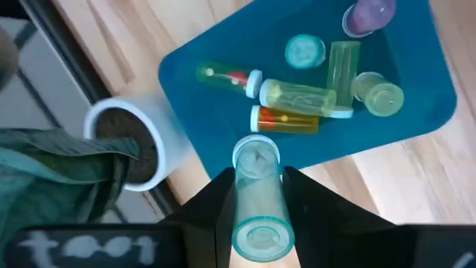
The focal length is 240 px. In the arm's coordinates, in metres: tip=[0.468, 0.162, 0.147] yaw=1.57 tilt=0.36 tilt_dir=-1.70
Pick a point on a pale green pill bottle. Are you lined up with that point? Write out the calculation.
Pale green pill bottle: at (256, 197)
Spot straight below the gripper: (262, 178)
Offset right in the picture ≈ 0.004 m
Offset up in the picture ≈ 0.004 m
Picture right, in the arm's axes = (cos(yaw), sin(yaw)) = (cos(1.57), sin(1.57)) = (0.001, 1.000)
Picture up, in the arm's axes = (-sin(yaw), cos(yaw)) = (-1.000, 0.001)
Move = offset right × picture right + offset up × picture up = 0.004 × (0.001, 1.000) + 0.004 × (-1.000, 0.001) = (-0.004, 0.004) m
Target = tip + move = (0.468, 0.162) + (-0.004, 0.004) = (0.464, 0.166) m
Distance to move = √((-0.004)² + 0.004²) = 0.006 m
Lined up (within 0.02 m)? 0.006 < 0.02, so yes
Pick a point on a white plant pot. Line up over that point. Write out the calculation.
White plant pot: at (172, 135)
Spot straight below the gripper: (262, 178)
Offset right in the picture ≈ -0.111 m
Offset up in the picture ≈ -0.016 m (as if seen from straight overhead; perspective puts the point's pixel above the landing spot)
Picture right, in the arm's axes = (cos(yaw), sin(yaw)) = (cos(1.57), sin(1.57)) = (0.001, 1.000)
Picture up, in the arm's axes = (-sin(yaw), cos(yaw)) = (-1.000, 0.001)
Move = offset right × picture right + offset up × picture up = -0.111 × (0.001, 1.000) + (-0.016) × (-1.000, 0.001) = (0.016, -0.111) m
Target = tip + move = (0.468, 0.162) + (0.016, -0.111) = (0.484, 0.051) m
Distance to move = √(0.016² + (-0.111)²) = 0.112 m
Lined up to begin with (within 0.02 m)? 0.112 ≥ 0.02, so no
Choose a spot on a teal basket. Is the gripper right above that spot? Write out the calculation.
Teal basket: at (416, 112)
Spot straight below the gripper: (262, 178)
Offset right in the picture ≈ 0.082 m
Offset up in the picture ≈ 0.017 m
Picture right, in the arm's axes = (cos(yaw), sin(yaw)) = (cos(1.57), sin(1.57)) = (0.001, 1.000)
Picture up, in the arm's axes = (-sin(yaw), cos(yaw)) = (-1.000, 0.001)
Move = offset right × picture right + offset up × picture up = 0.082 × (0.001, 1.000) + 0.017 × (-1.000, 0.001) = (-0.017, 0.082) m
Target = tip + move = (0.468, 0.162) + (-0.017, 0.082) = (0.451, 0.244) m
Distance to move = √((-0.017)² + 0.082²) = 0.084 m
Lined up (within 0.02 m)? 0.084 ≥ 0.02, so no
